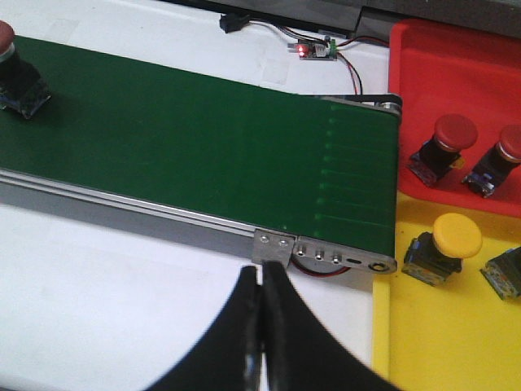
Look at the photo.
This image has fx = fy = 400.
- Which way should I slide the crop box to centre the yellow button seen at [457, 234], right or left?
- Right
- To slide the yellow button seen at [457, 234] to the nearest side edge of the photo, which way should it move, right or left?
- Right
